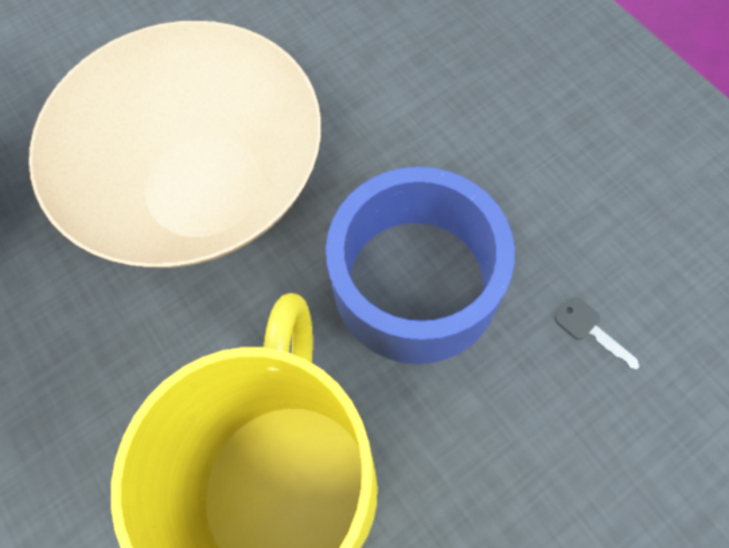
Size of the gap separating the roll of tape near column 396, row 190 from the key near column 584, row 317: 32 mm
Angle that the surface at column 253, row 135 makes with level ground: 45°
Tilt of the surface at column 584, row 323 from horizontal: 0°
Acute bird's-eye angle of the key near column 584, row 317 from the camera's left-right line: 45°
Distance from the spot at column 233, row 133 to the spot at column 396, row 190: 123 mm
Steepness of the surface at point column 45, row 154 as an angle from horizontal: 67°
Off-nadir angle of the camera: 22°
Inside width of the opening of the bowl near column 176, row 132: 150 mm
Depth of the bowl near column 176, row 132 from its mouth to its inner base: 54 mm
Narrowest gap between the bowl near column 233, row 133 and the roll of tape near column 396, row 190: 21 mm
